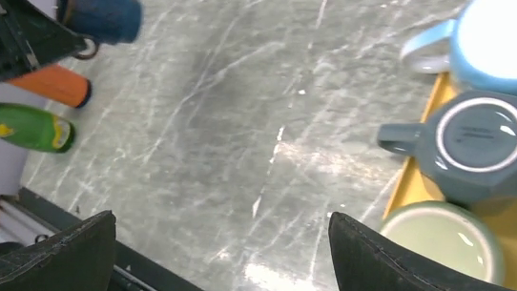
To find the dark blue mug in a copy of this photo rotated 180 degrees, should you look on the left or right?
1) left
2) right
2) right

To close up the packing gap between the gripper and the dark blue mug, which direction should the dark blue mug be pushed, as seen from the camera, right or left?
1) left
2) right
2) right

